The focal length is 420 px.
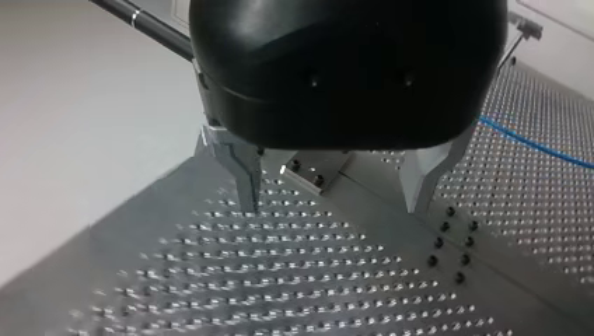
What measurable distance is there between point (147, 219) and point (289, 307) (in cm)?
13.5

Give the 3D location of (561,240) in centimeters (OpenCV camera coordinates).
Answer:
(32.1, 7.3, 52.9)

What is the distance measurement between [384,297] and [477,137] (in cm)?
37.8

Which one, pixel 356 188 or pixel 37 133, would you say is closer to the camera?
pixel 37 133

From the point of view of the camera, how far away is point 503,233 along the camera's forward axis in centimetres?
50.0

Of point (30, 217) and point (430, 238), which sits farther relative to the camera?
point (430, 238)

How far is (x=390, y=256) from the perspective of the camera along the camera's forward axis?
1.345ft

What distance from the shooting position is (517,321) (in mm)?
408

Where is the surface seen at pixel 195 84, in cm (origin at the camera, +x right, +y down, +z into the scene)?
(-14.0, -12.7, 56.1)

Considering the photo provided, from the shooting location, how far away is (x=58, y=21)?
21.75 inches

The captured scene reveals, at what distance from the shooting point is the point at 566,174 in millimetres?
663

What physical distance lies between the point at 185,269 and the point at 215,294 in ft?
0.10

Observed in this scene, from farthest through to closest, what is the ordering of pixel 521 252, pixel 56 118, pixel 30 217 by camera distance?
pixel 521 252, pixel 56 118, pixel 30 217

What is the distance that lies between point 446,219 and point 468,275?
2.92 inches

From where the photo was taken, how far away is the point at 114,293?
0.971 ft

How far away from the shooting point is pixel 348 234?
1.357 ft

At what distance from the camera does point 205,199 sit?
38.4 centimetres

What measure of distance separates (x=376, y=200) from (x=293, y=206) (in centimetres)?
10.2

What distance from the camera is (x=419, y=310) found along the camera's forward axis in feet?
1.23

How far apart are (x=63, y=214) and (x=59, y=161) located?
2.62 inches

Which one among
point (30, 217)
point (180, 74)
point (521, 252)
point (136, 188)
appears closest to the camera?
point (30, 217)

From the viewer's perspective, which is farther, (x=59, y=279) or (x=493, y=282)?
(x=493, y=282)

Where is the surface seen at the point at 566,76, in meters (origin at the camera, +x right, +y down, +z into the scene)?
(0.839, -0.333, 1.351)
